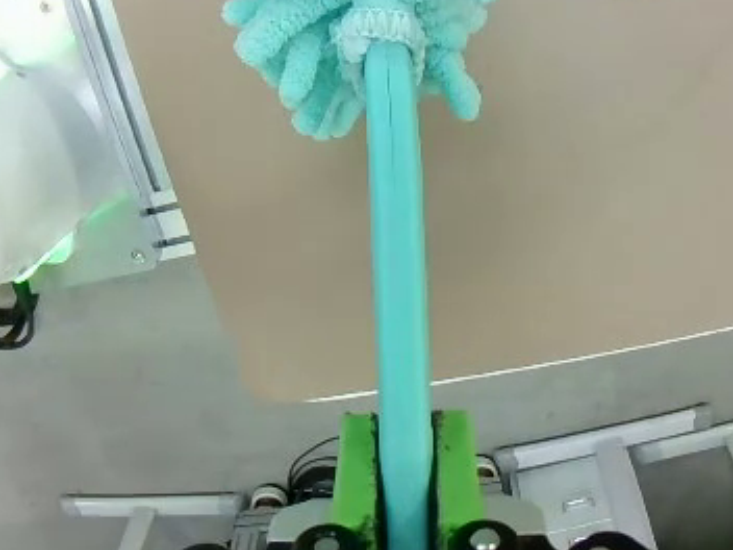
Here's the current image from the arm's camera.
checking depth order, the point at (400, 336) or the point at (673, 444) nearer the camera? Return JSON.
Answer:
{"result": "point at (400, 336)"}
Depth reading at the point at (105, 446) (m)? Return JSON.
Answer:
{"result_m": 1.80}
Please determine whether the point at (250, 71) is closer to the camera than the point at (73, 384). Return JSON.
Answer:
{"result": true}
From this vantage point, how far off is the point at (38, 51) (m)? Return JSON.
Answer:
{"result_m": 0.51}
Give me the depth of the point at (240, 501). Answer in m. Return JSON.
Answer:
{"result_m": 1.86}
